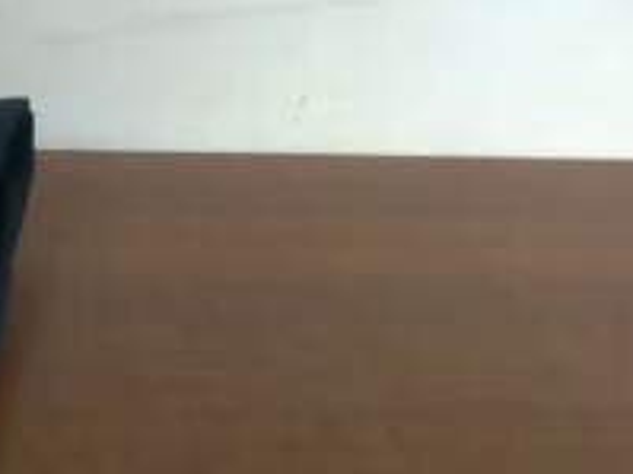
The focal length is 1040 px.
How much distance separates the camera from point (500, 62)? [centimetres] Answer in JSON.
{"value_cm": 64.9}
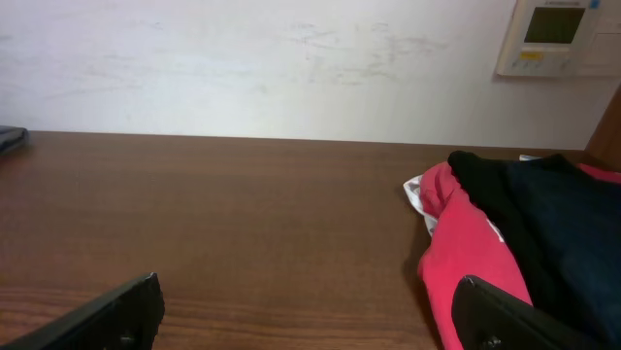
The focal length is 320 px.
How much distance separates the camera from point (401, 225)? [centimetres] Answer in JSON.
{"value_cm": 40.2}
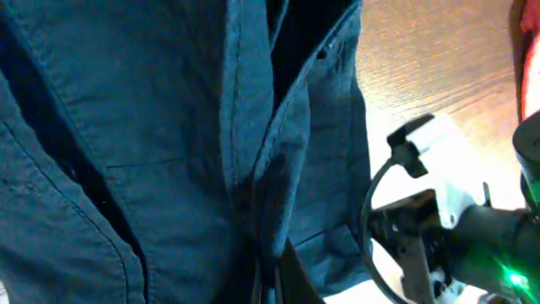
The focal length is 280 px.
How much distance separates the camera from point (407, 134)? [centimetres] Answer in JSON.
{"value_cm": 19.9}
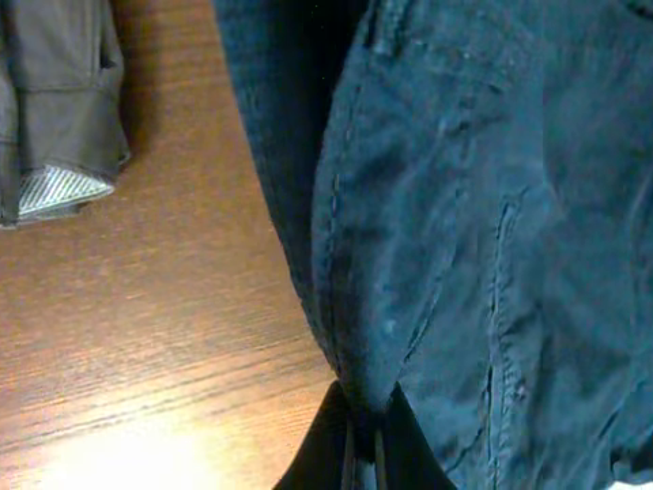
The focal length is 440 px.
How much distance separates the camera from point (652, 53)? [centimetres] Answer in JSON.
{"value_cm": 21.7}
